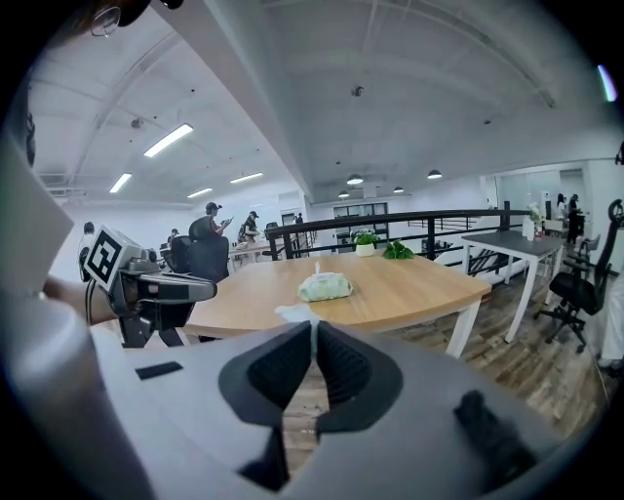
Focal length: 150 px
Tell me which of point <179, 270> and point <198, 183> sits nearer to the lens.
point <179, 270>
What's the camera depth reading for point <221, 213> (cm)? Roughly is fine.
~541cm
i need the depth for point <329, 342>
Answer in cm. Roughly is fine.
~9cm
How far from the camera would you say point <358, 294> is (cm)? Roughly is fine.
~49cm
